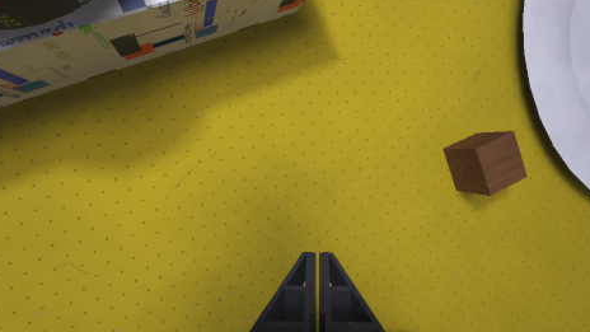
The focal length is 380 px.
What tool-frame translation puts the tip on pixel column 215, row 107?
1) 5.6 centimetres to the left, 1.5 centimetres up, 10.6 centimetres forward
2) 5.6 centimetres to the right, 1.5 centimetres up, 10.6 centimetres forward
1
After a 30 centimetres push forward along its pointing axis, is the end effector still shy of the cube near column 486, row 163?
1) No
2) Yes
1
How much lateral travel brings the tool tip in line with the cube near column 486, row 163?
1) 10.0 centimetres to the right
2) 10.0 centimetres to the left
1
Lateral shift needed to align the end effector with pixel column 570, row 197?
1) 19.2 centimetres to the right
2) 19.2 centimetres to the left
1
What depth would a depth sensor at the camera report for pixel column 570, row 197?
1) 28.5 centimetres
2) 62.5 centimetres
1
